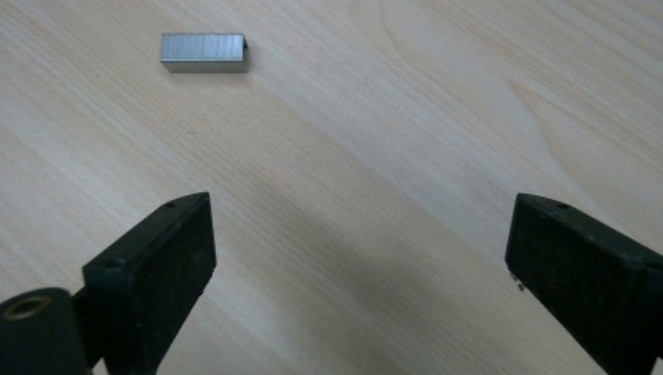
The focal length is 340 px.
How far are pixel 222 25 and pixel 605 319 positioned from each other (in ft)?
0.544

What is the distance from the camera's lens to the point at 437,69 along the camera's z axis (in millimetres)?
148

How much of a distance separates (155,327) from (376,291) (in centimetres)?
8.6

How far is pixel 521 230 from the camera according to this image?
0.089 m

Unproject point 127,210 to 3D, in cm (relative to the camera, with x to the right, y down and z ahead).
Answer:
(-8.3, 0.9, 13.8)

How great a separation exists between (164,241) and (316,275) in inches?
2.95

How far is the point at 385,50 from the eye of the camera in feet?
0.492

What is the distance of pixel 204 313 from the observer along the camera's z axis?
0.430 feet

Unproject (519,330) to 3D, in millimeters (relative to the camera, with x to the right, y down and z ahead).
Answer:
(73, 55, 130)

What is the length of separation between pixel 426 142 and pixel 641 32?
112 millimetres

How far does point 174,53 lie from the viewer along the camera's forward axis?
0.137m

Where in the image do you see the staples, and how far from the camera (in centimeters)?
[205,52], 13.8 centimeters

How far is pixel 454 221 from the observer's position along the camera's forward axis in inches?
5.40

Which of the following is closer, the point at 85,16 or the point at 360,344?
the point at 360,344

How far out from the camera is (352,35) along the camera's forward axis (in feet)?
0.496

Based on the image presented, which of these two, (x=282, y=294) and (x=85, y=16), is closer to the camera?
(x=282, y=294)

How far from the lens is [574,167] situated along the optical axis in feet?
0.462
